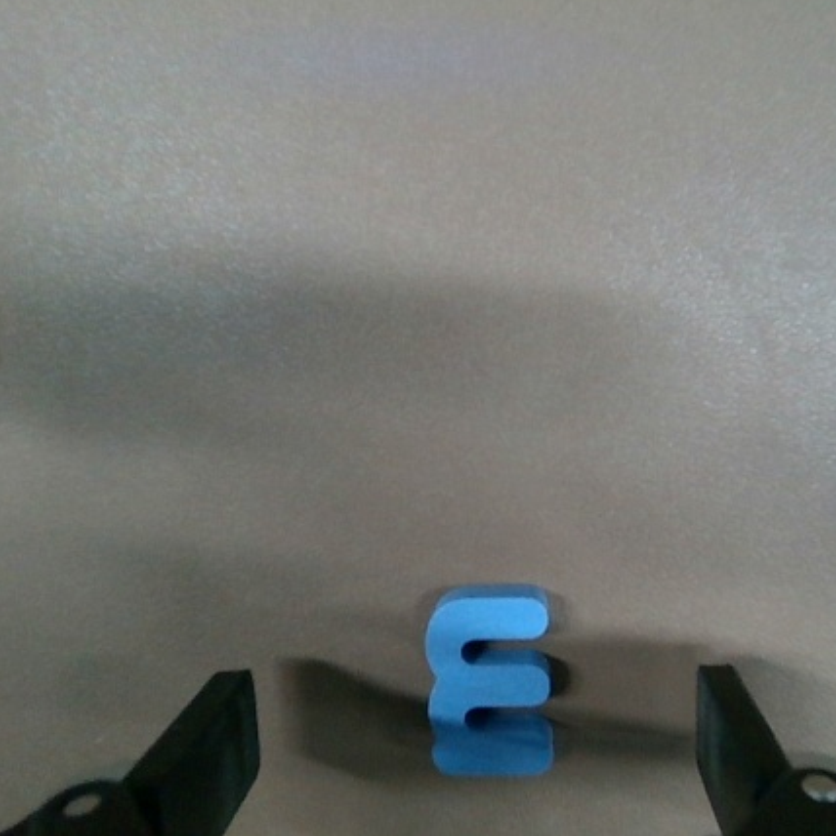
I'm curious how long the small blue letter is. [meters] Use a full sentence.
The estimated length of the small blue letter is 0.037 metres.
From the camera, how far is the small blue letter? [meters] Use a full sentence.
The camera sees the small blue letter at a depth of 0.148 metres.
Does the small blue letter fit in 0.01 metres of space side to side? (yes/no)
no
